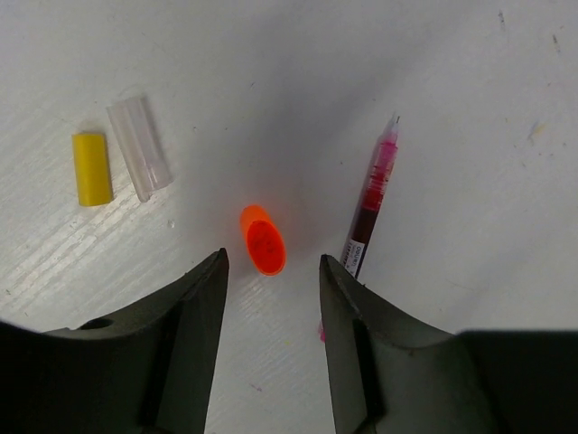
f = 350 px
Operator: If this photo were mirrored horizontally, which would appear on the right, the orange cap @ (x=264, y=240) or the yellow cap @ (x=91, y=157)? Answer in JSON.
Robot: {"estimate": "the yellow cap"}
Operator: Taking image rows numbered from the top, is the row of the yellow cap @ (x=91, y=157) minus the row of the orange cap @ (x=264, y=240) negative or positive? Answer in JSON.
Robot: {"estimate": "negative"}
Operator: Passing an item from the spot of the orange cap @ (x=264, y=240) to the spot of the yellow cap @ (x=91, y=157), which image direction does it move: left or right? Answer in JSON.
Robot: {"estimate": "left"}
Operator: Rotating the picture 90 degrees counterclockwise, which would sit farther left, the yellow cap @ (x=91, y=157) or the orange cap @ (x=264, y=240)? Answer in JSON.
Robot: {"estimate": "the yellow cap"}
